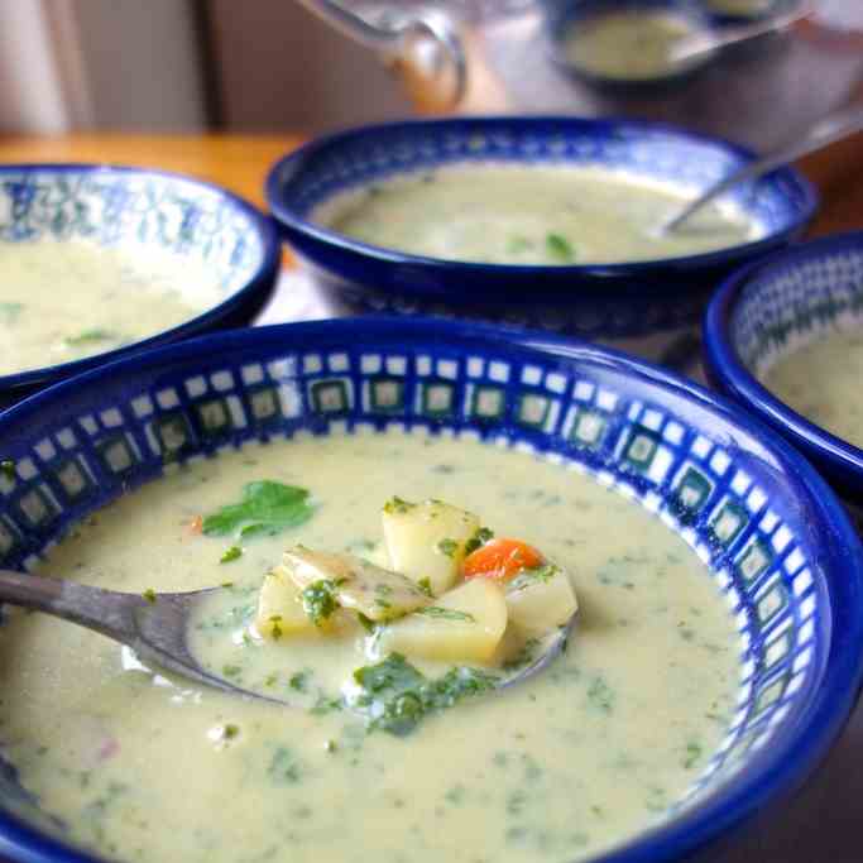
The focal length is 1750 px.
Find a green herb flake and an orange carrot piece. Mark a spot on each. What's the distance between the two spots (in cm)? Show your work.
Green herb flake: pixel (412, 693), depth ≈ 30.7 cm
Orange carrot piece: pixel (500, 560), depth ≈ 33.0 cm
Gap across the image ≈ 2.7 cm
Depth gap = 33.0 − 30.7 = 2.3 cm
Straight-line distance = √(gap across the image² + depth gap²) = √(2.7² + 2.3²) = 3.5 cm
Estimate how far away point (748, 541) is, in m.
0.335
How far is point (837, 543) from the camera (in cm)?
30.8
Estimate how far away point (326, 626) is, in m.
0.317
